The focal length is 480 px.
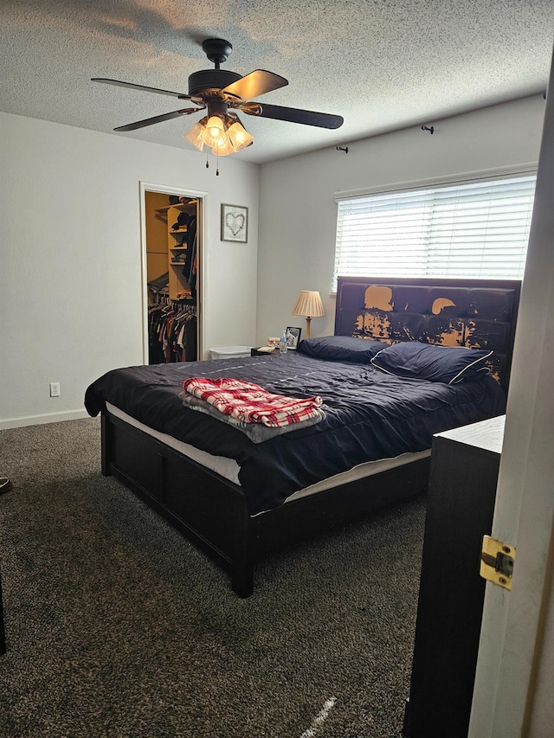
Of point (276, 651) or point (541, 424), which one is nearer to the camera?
point (541, 424)

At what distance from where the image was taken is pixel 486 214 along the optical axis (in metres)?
3.51

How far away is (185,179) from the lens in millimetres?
4859

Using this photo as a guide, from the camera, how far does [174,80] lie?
3.13 m

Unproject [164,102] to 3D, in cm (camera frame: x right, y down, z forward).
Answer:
(-82, -195, 350)

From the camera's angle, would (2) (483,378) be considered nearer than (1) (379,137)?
Yes

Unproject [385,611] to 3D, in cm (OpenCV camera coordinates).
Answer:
(44, 99, 196)

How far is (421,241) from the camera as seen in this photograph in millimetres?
3951

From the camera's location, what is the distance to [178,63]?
2.87 meters

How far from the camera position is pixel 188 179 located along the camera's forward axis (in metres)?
4.87

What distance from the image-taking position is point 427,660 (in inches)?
47.9

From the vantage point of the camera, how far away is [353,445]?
2.32 metres

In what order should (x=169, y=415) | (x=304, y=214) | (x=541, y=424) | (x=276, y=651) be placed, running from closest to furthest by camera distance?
(x=541, y=424)
(x=276, y=651)
(x=169, y=415)
(x=304, y=214)

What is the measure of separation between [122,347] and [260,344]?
5.38 feet

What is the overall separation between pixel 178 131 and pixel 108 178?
2.60 feet

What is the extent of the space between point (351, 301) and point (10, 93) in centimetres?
305

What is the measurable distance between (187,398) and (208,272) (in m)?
3.02

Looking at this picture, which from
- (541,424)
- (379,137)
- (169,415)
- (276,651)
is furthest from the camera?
(379,137)

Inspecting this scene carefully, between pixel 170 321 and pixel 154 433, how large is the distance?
328 cm

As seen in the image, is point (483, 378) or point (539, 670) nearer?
point (539, 670)

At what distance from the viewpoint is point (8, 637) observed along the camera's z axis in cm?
175

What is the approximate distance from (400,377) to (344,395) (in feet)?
2.59

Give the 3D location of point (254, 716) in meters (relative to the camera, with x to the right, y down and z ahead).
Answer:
(-0.07, 1.06, 1.46)
